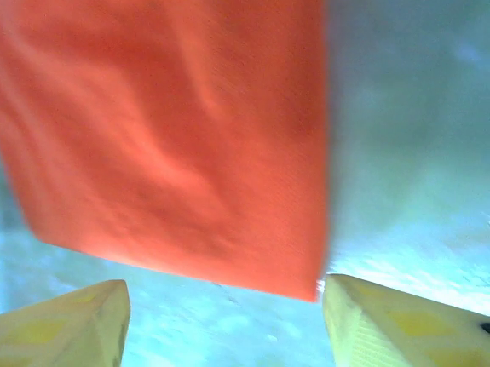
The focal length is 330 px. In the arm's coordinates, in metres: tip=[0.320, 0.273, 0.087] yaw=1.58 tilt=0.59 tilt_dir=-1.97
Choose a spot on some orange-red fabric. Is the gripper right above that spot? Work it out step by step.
Orange-red fabric: at (152, 88)
Where the gripper would land: (303, 214)
Offset right in the image ≈ -0.073 m
Offset up in the image ≈ 0.059 m
Image right, in the arm's axes = (cos(yaw), sin(yaw)) = (cos(1.58), sin(1.58)) = (-0.009, 1.000)
Image up, in the arm's axes = (-sin(yaw), cos(yaw)) = (-1.000, -0.009)
Move = offset right × image right + offset up × image up = -0.073 × (-0.009, 1.000) + 0.059 × (-1.000, -0.009) = (-0.058, -0.074) m
New position = tip + move = (0.320, 0.273) + (-0.058, -0.074) = (0.262, 0.199) m
Distance to move = √((-0.058)² + (-0.074)²) = 0.094 m
Lined up (within 0.02 m)? 0.094 ≥ 0.02, so no
